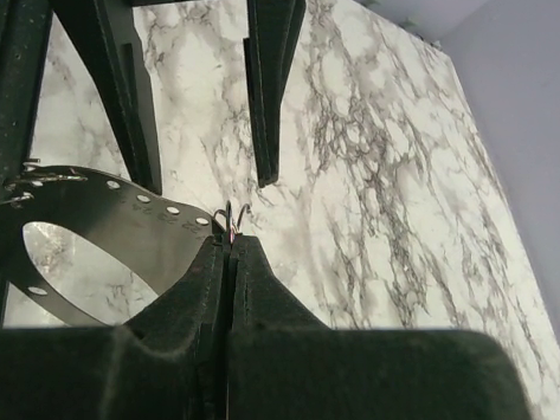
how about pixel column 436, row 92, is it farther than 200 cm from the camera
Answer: no
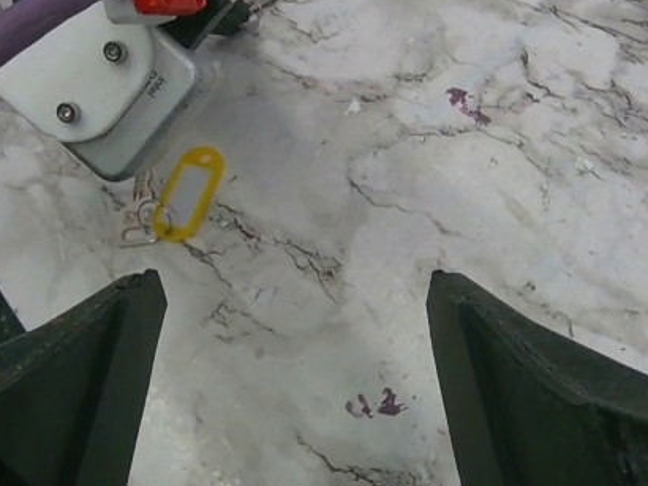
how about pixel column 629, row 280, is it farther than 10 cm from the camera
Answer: yes
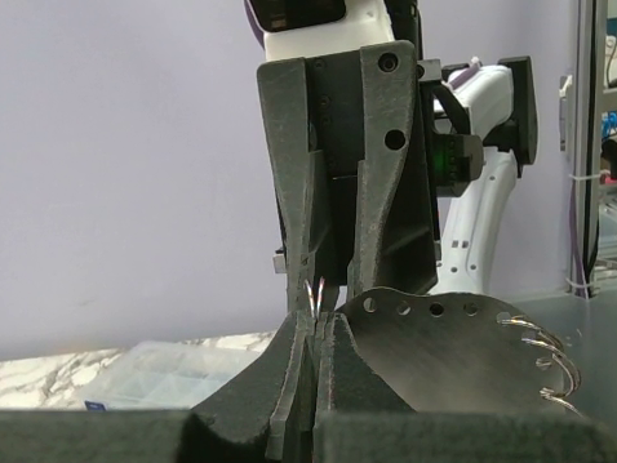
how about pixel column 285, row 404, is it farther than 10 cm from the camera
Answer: no
